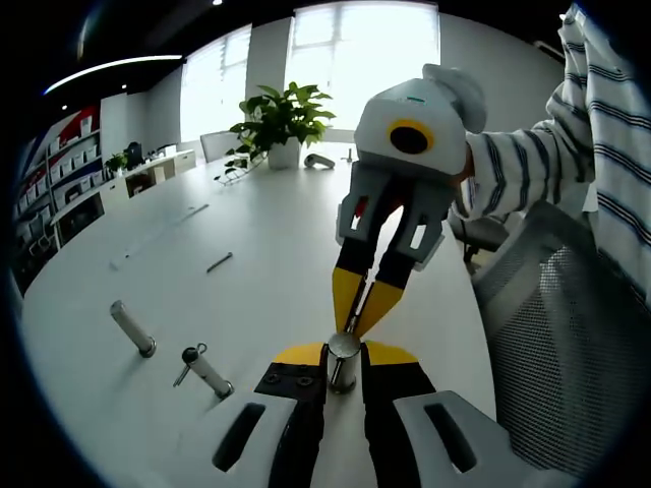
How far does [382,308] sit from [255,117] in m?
0.879

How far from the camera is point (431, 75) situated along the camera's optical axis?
9.7 cm

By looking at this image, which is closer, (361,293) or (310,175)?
(361,293)

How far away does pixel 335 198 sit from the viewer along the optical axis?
505 mm

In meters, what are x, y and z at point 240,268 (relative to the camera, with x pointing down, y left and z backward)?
(0.028, 0.137, -0.270)

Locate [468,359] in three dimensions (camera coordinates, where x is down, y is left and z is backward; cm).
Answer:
(11.2, -12.8, -16.7)

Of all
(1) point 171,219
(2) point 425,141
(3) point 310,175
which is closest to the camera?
(2) point 425,141

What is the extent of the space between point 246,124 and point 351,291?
0.764m

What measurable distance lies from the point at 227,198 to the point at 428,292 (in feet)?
1.682

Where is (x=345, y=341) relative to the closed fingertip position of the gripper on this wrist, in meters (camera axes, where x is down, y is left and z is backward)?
(-0.002, 0.001, -0.007)

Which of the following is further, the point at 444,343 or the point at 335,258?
the point at 335,258

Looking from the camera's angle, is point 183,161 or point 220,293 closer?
point 220,293

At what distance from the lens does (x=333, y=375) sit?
0.135 m

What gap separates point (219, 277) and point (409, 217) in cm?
24.4

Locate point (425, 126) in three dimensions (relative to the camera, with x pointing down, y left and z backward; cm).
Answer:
(-6.6, -4.6, -9.7)

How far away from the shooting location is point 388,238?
357 millimetres

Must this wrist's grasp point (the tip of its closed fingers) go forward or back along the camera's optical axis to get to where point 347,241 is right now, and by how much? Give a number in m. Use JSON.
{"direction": "forward", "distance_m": 0.032}

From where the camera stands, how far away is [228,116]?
2.496m

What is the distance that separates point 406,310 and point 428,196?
5.34 inches

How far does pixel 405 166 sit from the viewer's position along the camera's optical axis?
0.434 ft

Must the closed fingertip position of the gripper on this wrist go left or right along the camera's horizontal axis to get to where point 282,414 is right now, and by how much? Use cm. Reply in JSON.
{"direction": "left", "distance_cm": 2.1}

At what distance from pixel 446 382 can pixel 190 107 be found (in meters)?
4.515

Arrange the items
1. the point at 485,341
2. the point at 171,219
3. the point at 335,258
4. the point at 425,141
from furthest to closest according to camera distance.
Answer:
the point at 171,219, the point at 335,258, the point at 485,341, the point at 425,141

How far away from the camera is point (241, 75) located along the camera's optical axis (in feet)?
6.918

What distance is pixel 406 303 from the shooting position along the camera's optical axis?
23.6 centimetres

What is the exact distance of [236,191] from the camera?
0.547 m

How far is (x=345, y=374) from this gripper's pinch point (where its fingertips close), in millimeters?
31
